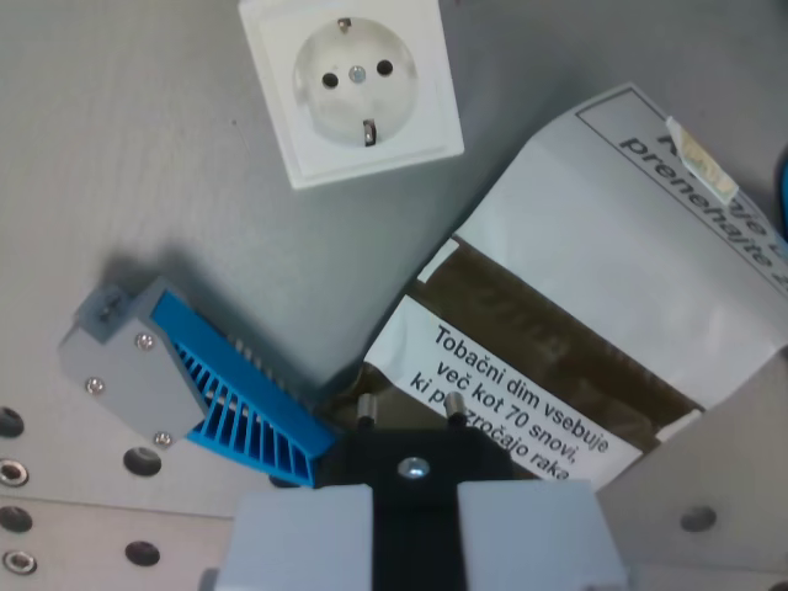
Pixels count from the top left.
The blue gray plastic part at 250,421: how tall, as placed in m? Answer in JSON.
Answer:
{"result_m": 0.034}
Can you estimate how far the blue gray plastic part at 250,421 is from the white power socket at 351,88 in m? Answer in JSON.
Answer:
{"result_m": 0.149}
